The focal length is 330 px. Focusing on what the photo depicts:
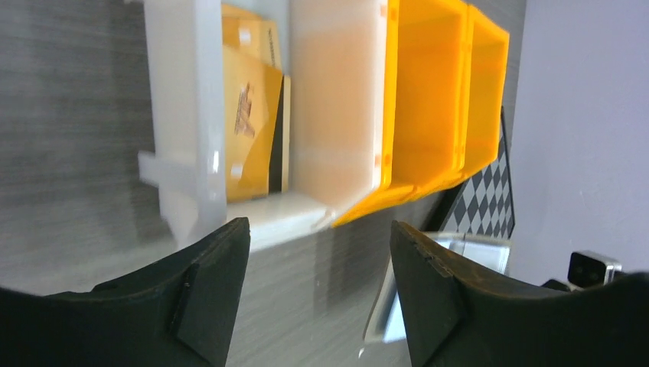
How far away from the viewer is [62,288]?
163mm

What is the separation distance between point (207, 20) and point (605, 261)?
1.503 feet

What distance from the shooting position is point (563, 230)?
678mm

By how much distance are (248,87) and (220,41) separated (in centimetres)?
7.6

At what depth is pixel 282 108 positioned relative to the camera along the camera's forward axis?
0.793 feet

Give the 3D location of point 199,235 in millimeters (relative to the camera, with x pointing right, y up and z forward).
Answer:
(-57, -23, 151)

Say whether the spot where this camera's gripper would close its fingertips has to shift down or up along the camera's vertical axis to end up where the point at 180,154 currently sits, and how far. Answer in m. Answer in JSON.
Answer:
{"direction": "up", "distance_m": 0.032}

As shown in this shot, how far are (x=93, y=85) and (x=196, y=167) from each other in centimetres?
7.3

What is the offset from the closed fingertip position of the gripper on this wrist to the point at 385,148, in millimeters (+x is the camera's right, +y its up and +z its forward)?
(42, 41, 63)

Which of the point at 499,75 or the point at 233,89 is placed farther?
the point at 499,75

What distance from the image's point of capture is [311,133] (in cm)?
24.3

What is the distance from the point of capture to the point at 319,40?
0.741 feet

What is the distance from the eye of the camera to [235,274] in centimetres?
12.5

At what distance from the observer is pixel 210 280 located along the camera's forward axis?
3.84 inches

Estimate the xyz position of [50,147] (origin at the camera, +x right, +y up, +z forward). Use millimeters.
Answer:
(-127, 17, 152)

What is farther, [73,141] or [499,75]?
[499,75]

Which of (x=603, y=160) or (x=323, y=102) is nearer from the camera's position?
(x=323, y=102)

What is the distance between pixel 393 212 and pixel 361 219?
0.205 feet

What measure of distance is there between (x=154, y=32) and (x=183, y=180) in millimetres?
74

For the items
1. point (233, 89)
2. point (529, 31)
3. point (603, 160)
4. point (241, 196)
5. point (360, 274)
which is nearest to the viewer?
point (233, 89)

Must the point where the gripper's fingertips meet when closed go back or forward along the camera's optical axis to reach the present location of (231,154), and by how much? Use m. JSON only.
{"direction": "forward", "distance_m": 0.064}

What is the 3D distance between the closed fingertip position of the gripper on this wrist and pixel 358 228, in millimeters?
194

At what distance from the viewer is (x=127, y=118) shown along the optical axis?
0.173 metres

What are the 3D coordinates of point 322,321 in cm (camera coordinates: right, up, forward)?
(-0.2, -13.2, 31.7)

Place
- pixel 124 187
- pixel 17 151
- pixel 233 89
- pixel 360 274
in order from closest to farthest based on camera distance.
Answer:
pixel 17 151
pixel 124 187
pixel 233 89
pixel 360 274

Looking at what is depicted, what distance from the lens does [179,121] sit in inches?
5.96

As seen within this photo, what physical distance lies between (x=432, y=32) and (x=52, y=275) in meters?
0.319
